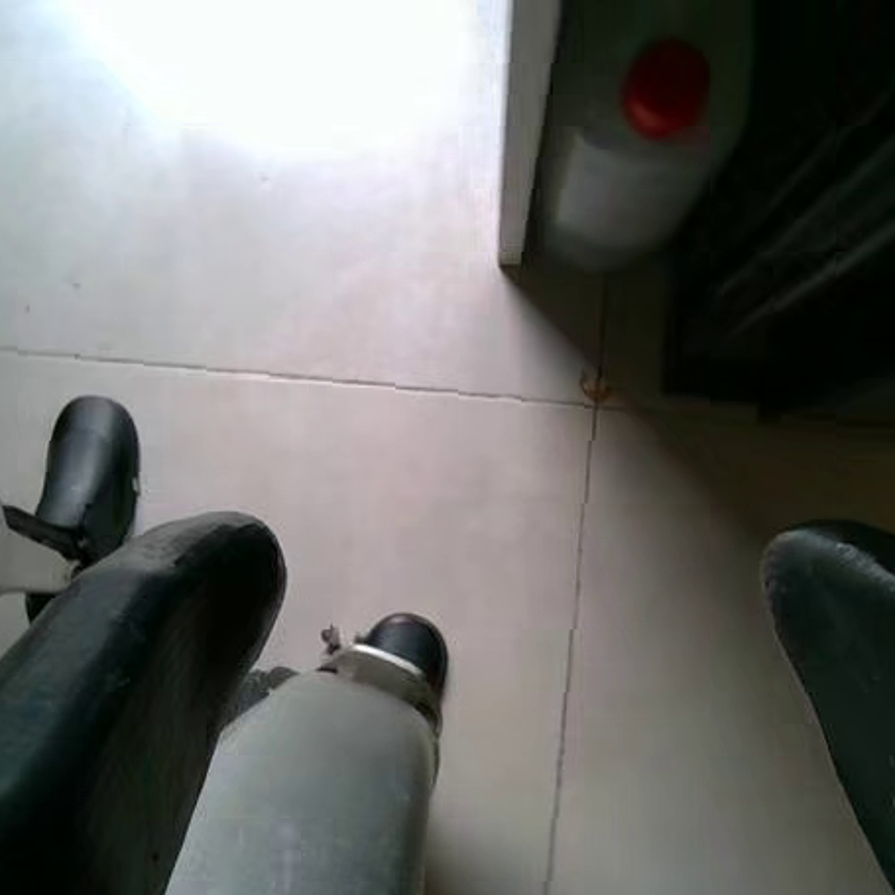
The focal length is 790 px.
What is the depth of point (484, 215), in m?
0.62
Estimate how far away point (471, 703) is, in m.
0.62
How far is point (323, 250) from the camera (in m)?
0.63
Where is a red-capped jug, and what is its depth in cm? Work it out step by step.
Pixel: (626, 148)
Endpoints: (545, 120), (737, 141)
Size in pixels = √((737 − 545)² + (141 − 120)²) = 193 px
Physical size ≈ 10.3 cm
Depth = focal length × physical size / size in pixels = 790 × 10.3 / 193 = 42.2 cm
